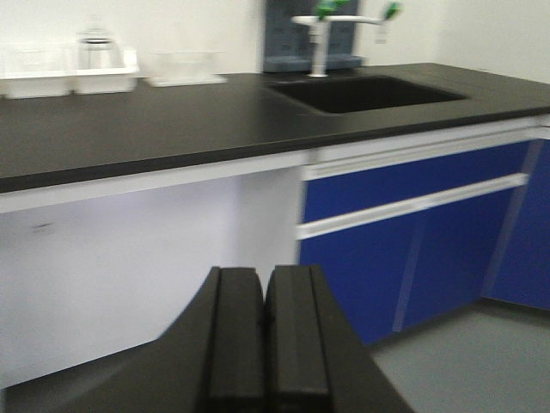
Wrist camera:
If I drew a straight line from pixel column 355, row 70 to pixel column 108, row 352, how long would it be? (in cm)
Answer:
120 cm.
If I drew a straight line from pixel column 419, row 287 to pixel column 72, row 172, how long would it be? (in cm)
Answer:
101 cm.
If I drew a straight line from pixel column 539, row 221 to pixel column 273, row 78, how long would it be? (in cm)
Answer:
94 cm.
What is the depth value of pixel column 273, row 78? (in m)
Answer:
1.34 m.
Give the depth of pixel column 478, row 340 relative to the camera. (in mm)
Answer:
1340 mm.
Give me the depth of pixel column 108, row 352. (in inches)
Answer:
46 in.
